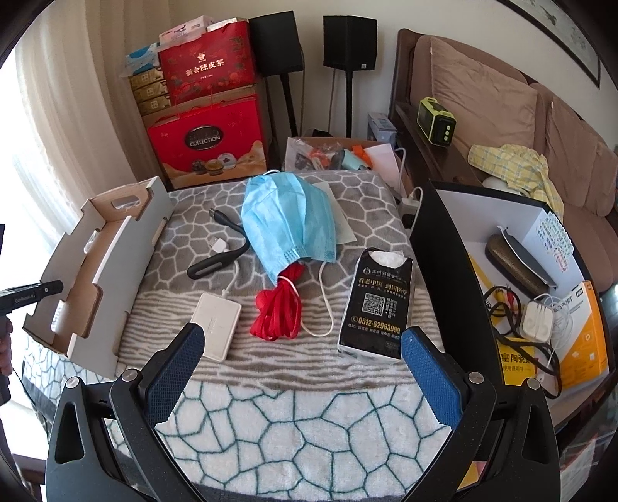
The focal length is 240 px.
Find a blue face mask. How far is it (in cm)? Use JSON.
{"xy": [286, 215], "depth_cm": 22.1}
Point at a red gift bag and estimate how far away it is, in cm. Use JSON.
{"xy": [213, 63], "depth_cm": 46.2}
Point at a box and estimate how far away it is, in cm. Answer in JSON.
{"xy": [213, 143], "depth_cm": 58.4}
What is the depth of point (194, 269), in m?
0.226
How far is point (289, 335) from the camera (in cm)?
18.2
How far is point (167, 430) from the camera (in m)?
0.135
